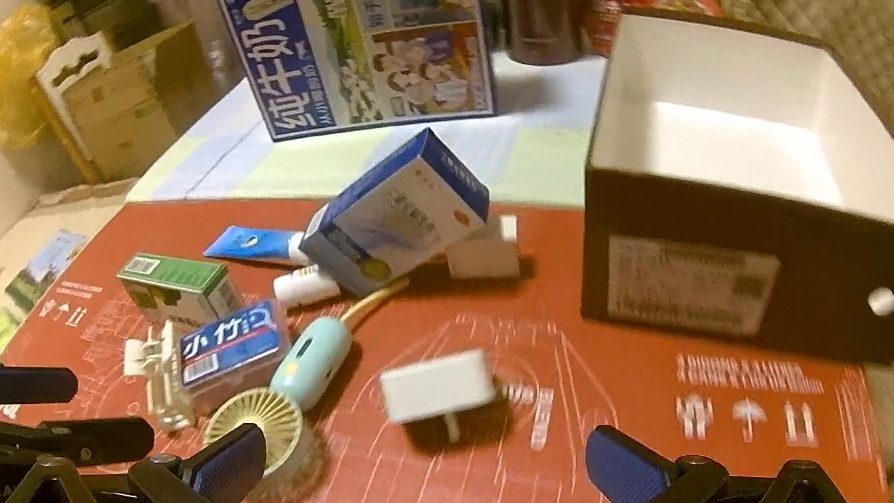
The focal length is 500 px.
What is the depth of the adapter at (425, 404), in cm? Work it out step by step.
True size ≈ 6.1 cm
Edge pixels: (386, 414), (499, 387)
Size in pixels = √((499 − 386)² + (414 − 387)²) = 116 px
Distance = focal length × true size ÷ size in pixels = 500 × 6.1 ÷ 116 = 26.3 cm
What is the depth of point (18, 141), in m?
1.173
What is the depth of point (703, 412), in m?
0.256
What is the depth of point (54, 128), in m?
1.177
